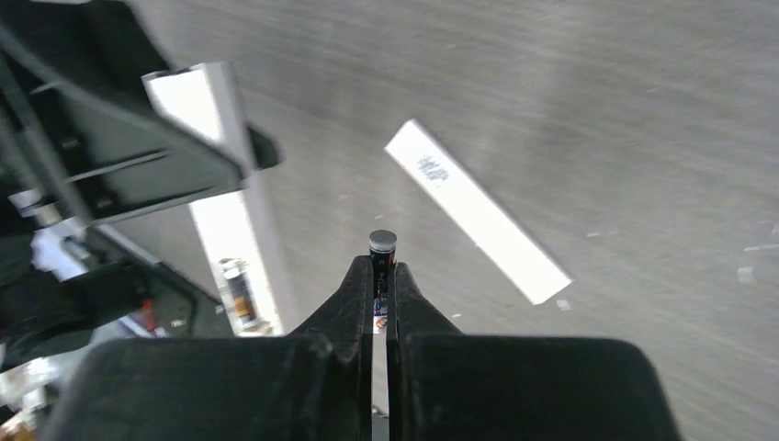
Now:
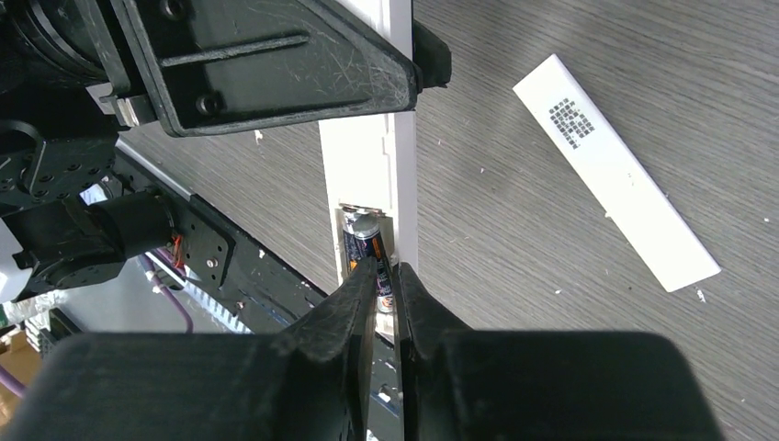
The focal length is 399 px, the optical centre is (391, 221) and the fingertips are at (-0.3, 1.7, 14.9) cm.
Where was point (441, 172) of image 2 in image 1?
[348, 221]
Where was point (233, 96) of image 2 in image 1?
[125, 194]
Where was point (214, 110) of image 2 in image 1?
[111, 205]
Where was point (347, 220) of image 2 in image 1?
[222, 269]
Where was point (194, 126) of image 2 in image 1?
[102, 217]
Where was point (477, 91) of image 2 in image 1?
[361, 153]
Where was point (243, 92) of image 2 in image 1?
[131, 190]
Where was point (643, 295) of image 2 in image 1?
[520, 310]
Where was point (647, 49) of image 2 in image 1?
[474, 109]
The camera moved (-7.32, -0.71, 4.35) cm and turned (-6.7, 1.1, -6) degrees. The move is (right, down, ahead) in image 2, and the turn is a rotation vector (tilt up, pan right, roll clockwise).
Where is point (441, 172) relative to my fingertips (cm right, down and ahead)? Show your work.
Same point in image 1: (348, 221)
Lens distortion: small
Corrected for the turn = (348, 221) rotated by (6.7, -1.1, 6) degrees = (343, 169)
Shift in x = 343 − 441 = -98 px
Pixels from centre = 343 − 391 = -48 px
Depth = (focal length × move right − pixels from centre × move ahead) ÷ shift = (399 × (-7.32) − (-48) × 4.35) ÷ (-98) = (-2920.68 − (-208.8)) ÷ (-98) = -2711.88 ÷ (-98) = 27.7 cm
Right of the camera = (x − centre x) × depth ÷ focal length = (441 − 391) × 27.7 ÷ 399 = 3.5 cm
Down from the camera = (y − centre y) × depth ÷ focal length = (172 − 221) × 27.7 ÷ 399 = -3.4 cm
Offset = (right, down, depth) − fingertips = (3.5, -3.4, 27.7) − (-0.3, 1.7, 14.9) = (3.8, -5.1, 12.8) cm
Is that point where the fingertips would close? no
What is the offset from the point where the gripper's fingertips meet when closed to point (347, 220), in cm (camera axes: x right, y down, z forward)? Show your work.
Same point in image 1: (222, 269)
Lens distortion: small
Corrected for the turn = (222, 269) rotated by (6.7, -1.1, 6) degrees = (212, 204)
Shift in x = 212 − 347 = -135 px
Pixels from centre = 212 − 391 = -179 px
Depth = (focal length × move right − pixels from centre × move ahead) ÷ shift = (399 × (-7.32) − (-179) × 4.35) ÷ (-135) = (-2920.68 − (-778.65)) ÷ (-135) = -2142.03 ÷ (-135) = 15.9 cm
Right of the camera = (x − centre x) × depth ÷ focal length = (347 − 391) × 15.9 ÷ 399 = -1.8 cm
Down from the camera = (y − centre y) × depth ÷ focal length = (220 − 221) × 15.9 ÷ 399 = 0.0 cm
Offset = (right, down, depth) − fingertips = (-1.8, 0.0, 15.9) − (-0.3, 1.7, 14.9) = (-1.5, -1.7, 1.0) cm
Is that point where the fingertips would close? no
